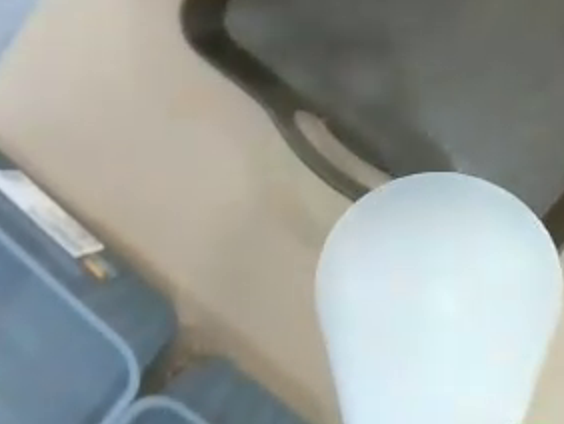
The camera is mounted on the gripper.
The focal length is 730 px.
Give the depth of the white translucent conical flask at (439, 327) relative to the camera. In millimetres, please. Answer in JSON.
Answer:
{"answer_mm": 175}
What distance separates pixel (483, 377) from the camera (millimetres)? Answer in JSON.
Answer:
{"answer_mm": 161}
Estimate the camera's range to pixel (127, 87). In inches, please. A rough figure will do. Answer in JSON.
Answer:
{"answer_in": 19}
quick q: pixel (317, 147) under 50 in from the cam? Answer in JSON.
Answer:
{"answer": true}
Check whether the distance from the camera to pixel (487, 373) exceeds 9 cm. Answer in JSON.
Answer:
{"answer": true}
